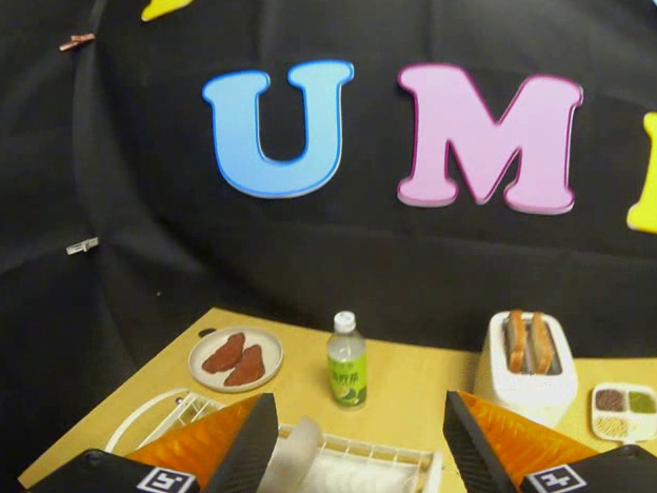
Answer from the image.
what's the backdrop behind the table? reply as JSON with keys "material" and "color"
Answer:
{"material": "fabric", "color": "black"}
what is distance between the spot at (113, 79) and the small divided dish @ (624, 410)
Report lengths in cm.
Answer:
approx. 142.9 cm
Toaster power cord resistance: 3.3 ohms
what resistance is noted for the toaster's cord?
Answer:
The toaster's cord resistance is noted as 3.3 ohms.
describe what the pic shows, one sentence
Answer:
A gripper's two orange-and-black fingers reach toward a tabletop with a plate of brown food pieces, a bottle, a toaster holding bread, a divided dish and a white rack, in front of a black cloth with big colorful letters.
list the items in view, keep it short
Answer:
plate with brown food pieces, bottle, toaster with bread, divided dish, white wire rack, big letters, clips, gripper fingers
